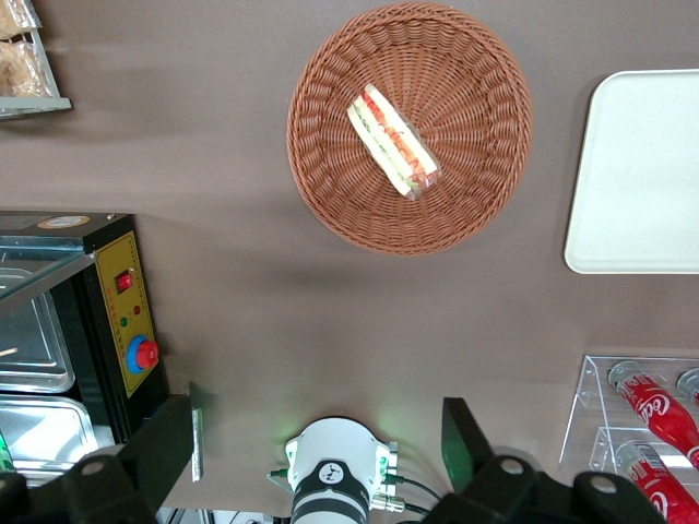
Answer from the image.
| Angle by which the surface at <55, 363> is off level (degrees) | 5 deg |
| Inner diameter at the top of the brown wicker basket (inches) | 10.8 inches |
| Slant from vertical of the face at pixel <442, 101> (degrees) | 87 deg |
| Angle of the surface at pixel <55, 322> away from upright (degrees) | 61 deg |
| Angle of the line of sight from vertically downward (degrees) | 22 deg |
